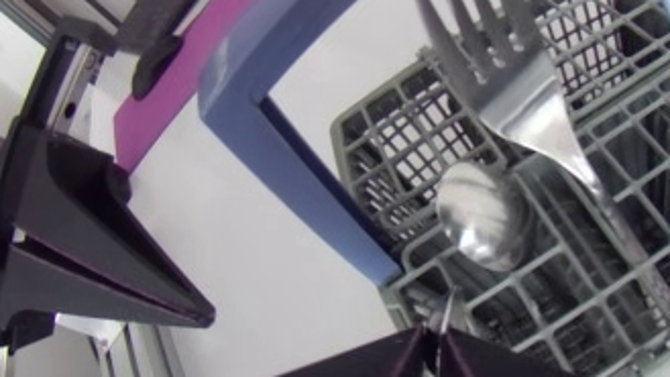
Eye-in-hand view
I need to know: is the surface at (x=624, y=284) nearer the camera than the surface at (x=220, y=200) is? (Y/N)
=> Y
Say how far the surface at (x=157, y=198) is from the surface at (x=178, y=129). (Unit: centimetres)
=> 10.2
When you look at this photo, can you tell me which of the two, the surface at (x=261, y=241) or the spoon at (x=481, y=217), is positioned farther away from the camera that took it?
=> surface at (x=261, y=241)
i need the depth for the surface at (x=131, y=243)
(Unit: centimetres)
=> 15.2
